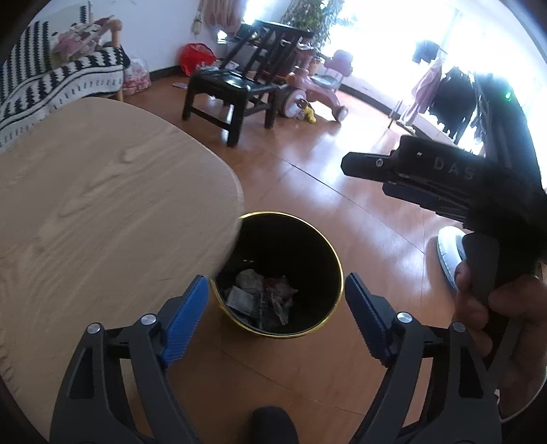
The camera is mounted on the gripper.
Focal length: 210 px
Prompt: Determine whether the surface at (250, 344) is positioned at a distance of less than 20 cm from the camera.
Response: no

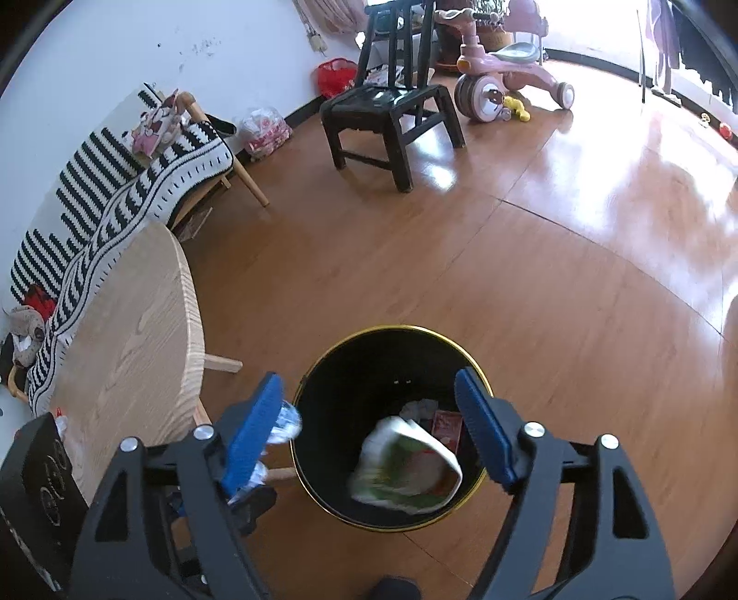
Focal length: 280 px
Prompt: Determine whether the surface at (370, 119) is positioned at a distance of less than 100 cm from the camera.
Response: yes

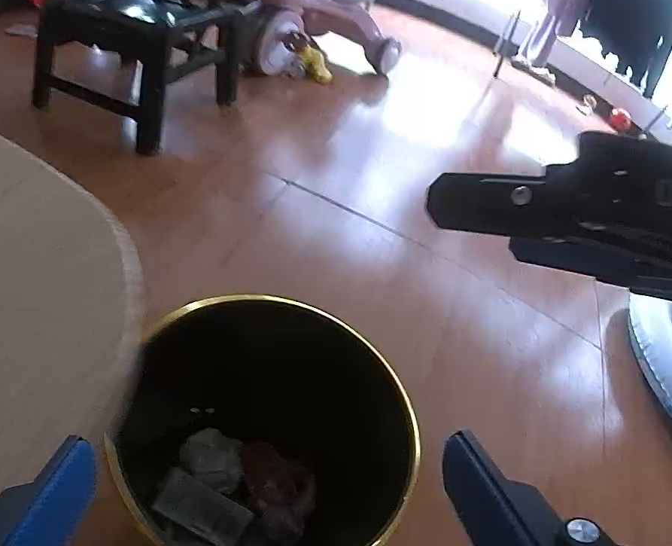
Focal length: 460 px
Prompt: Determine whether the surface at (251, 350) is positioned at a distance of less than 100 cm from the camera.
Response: yes

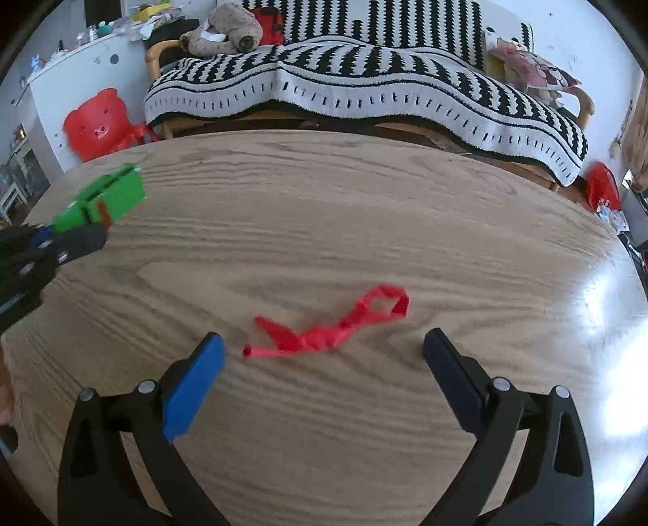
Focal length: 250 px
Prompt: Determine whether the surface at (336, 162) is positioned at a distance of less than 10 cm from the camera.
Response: no

